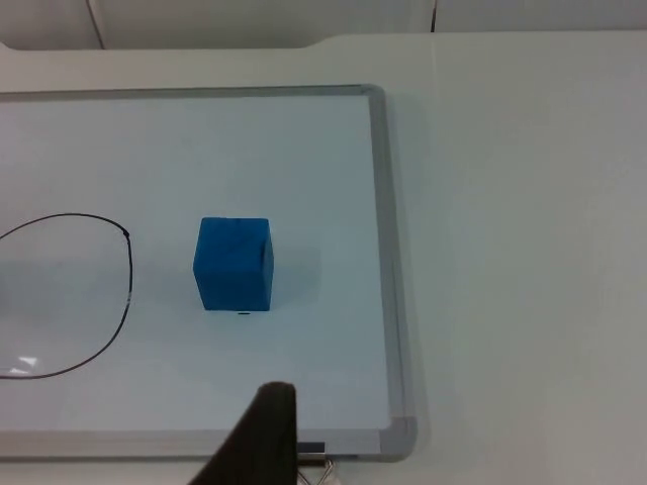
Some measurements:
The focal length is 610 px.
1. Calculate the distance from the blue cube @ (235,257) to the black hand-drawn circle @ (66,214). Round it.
19 centimeters.
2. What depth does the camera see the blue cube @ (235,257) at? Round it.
42 centimeters.
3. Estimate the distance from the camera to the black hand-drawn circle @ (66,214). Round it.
52 centimeters.
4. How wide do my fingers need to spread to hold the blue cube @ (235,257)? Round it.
6 centimeters.
